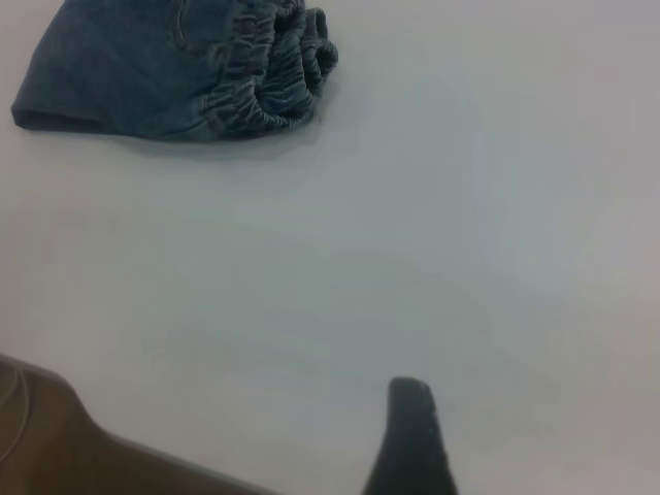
[request] From where this photo was taken, how far away is the point at [257, 403]?
[reply] 41.4 cm
[request] From where this photo was taken, how far away is the point at [479, 36]?
[reply] 61.1 cm
[request] Looking at this photo, is the point at [366, 126] farther from the camera than the point at [211, 257]?
[reply] yes
